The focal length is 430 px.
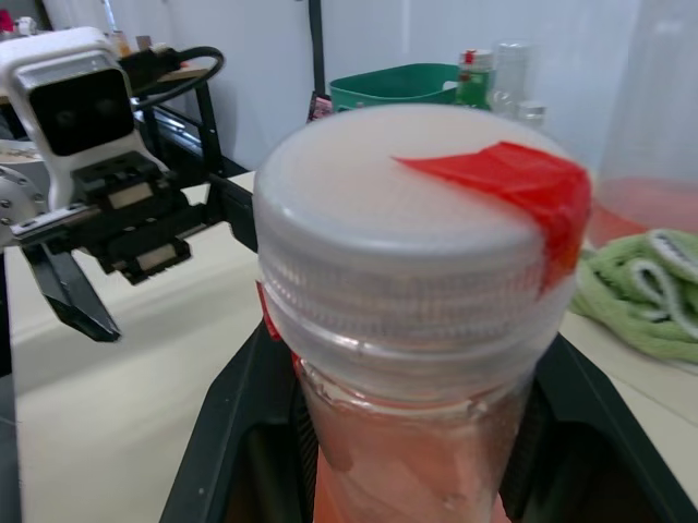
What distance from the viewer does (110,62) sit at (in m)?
0.18

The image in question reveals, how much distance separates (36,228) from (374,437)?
0.18m

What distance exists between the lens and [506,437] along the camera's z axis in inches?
2.51

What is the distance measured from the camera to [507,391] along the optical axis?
0.06 m

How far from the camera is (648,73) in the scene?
15.73 inches

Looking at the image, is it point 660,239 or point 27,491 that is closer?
point 27,491

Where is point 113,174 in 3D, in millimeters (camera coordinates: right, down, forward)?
(-104, -37, 189)

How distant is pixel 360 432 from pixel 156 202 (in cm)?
17.3

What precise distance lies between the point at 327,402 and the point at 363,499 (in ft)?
0.08

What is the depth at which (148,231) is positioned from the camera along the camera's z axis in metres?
0.20

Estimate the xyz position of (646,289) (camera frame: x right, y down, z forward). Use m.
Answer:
(0.246, 0.026, 0.354)

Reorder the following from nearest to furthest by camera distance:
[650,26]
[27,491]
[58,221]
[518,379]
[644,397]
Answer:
[518,379] < [58,221] < [27,491] < [644,397] < [650,26]

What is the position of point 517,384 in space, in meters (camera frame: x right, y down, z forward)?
(0.023, 0.018, 0.060)

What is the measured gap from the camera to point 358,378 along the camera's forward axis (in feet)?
0.18

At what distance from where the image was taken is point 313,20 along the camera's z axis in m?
1.07

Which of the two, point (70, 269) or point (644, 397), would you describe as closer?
point (70, 269)

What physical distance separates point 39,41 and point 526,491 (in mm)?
227

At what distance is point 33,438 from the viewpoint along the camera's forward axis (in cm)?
30.2

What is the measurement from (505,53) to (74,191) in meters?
0.54

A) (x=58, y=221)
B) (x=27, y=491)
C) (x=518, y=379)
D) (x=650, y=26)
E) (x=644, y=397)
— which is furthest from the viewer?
(x=650, y=26)

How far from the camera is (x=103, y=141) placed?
190 mm

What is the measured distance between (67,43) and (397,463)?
205 mm

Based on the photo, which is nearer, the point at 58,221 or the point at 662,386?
the point at 58,221
